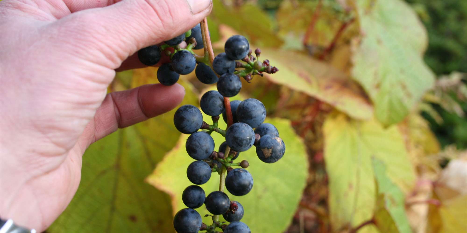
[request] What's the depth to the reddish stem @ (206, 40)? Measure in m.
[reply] 0.139
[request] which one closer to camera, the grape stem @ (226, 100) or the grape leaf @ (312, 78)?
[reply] grape stem
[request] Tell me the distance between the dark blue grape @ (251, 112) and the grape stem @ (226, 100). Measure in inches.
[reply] 0.4
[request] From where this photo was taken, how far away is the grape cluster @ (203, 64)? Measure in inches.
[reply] 5.7
